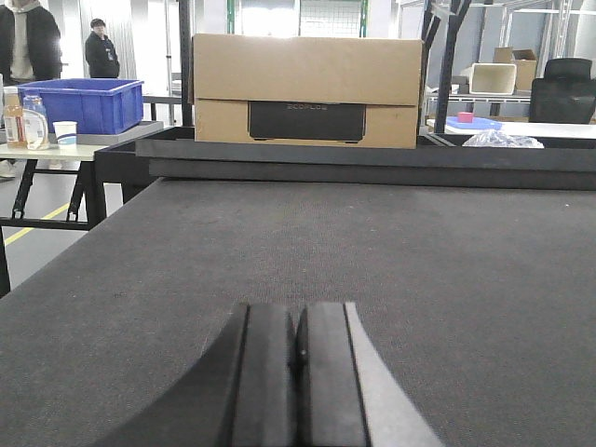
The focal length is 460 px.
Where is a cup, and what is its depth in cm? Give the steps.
Location: (65, 133)
Edge pixels: (64, 121), (64, 147)
Size in pixels = 147 − 121 = 26 px
Actual size ≈ 7.9 cm
Depth = focal length × actual size / size in pixels = 460 × 7.9 / 26 = 139.8 cm
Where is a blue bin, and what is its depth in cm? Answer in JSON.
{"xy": [79, 103], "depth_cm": 146.4}
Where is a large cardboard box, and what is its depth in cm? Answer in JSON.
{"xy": [307, 88], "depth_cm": 91.8}
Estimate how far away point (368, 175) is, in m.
0.945
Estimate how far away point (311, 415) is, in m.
0.076
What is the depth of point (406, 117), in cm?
93.3
